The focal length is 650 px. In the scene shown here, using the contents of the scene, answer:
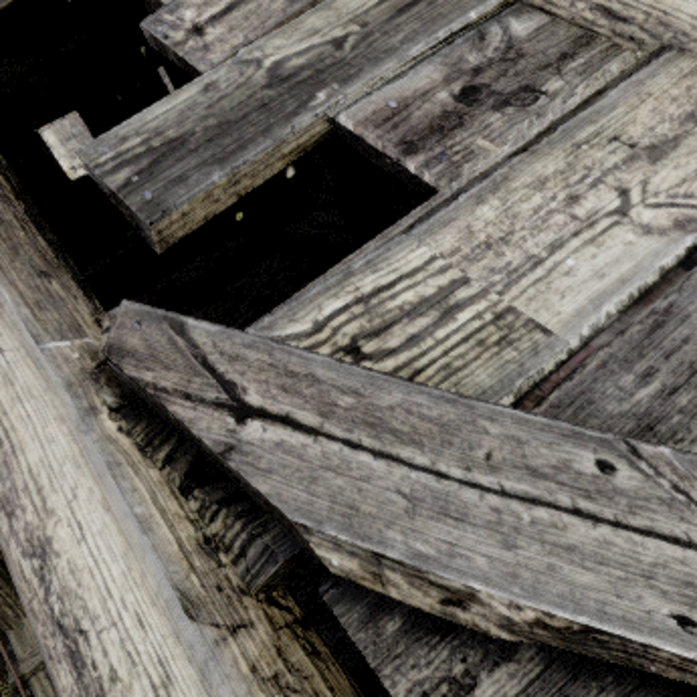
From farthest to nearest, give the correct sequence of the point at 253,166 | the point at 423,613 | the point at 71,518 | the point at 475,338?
1. the point at 253,166
2. the point at 475,338
3. the point at 71,518
4. the point at 423,613

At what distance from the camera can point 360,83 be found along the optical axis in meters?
2.37

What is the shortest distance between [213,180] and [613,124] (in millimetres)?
1331

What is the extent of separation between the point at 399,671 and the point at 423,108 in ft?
5.84

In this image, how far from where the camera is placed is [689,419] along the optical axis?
1525 millimetres

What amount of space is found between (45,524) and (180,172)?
130cm

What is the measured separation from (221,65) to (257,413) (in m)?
1.74

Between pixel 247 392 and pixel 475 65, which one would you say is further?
pixel 475 65

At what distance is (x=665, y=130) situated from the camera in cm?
202

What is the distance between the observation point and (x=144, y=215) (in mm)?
2183

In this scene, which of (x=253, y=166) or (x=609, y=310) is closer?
(x=609, y=310)

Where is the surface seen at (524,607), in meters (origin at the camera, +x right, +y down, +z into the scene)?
(0.30, 0.44, 1.15)

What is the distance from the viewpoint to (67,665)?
4.50 feet

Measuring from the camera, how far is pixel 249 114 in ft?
7.78

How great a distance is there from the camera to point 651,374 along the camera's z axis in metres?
1.60

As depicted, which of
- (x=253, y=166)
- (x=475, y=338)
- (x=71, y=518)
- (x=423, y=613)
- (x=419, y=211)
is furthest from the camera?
(x=253, y=166)

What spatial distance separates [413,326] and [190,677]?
0.97 metres

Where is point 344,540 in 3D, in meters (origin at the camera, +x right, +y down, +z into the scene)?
(-0.01, 0.35, 1.23)

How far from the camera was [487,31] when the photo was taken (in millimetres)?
2468

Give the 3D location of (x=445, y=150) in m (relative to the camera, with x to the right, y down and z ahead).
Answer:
(0.32, -0.67, 2.15)

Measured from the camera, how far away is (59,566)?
56.6 inches

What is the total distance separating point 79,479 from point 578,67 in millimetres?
2105

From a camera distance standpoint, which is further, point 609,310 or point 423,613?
point 609,310
